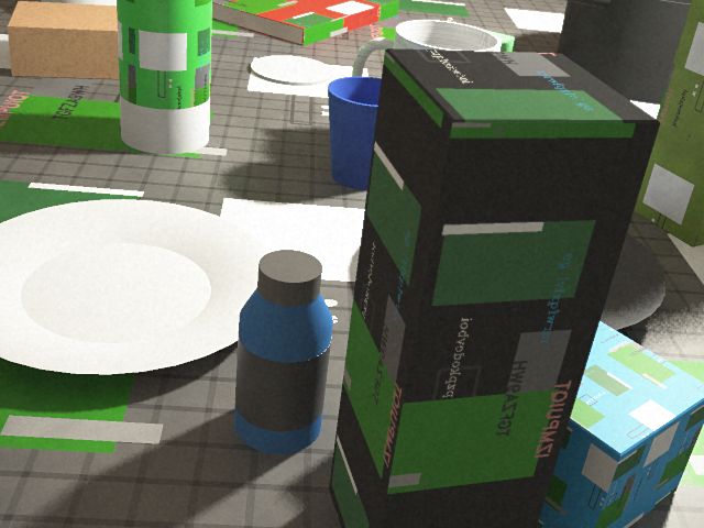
* **Euclidean distance the plate near <121, 285> to the bottle near <283, 355>:** 0.182 m
* **Euclidean distance the box near <64, 41> to the spot at <366, 311>:** 0.620 m
* **Euclidean distance the spot at <469, 136> to the spot at <583, 63>:** 0.812 m
* **Euclidean distance the spot at <67, 472> to the coaster near <292, 70>:** 0.618 m
* **Euclidean distance the spot at <310, 31> to the spot at <400, 457>:** 0.804 m
* **farther one between the plate near <121, 285> and the box near <64, 41>:** The box
* **depth at the bottle near <283, 355>:** 0.402 m
* **the spot at <400, 457> distance from lens:** 0.317 m
